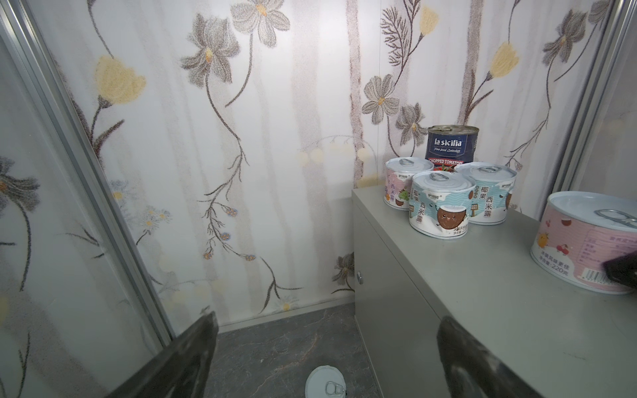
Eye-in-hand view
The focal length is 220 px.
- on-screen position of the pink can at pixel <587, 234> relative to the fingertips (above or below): above
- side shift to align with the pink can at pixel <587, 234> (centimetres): right 23
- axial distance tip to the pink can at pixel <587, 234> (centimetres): 9
